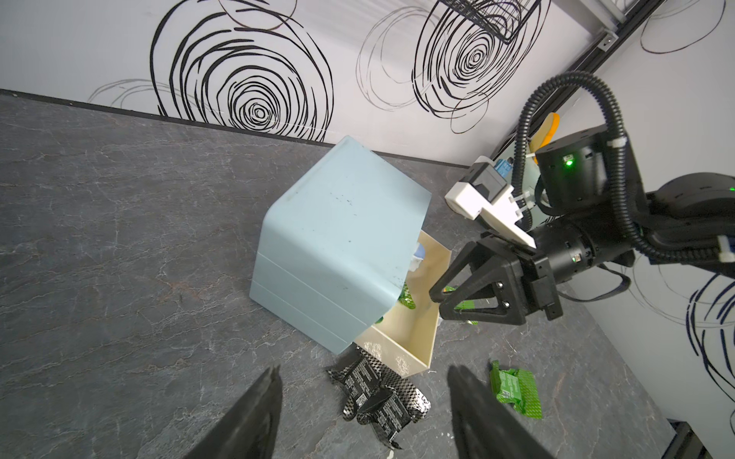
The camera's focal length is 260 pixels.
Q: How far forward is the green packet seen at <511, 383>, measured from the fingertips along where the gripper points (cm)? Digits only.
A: 19.6
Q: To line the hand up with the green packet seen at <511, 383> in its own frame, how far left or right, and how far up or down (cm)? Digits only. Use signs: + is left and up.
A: (-22.9, -29.1)
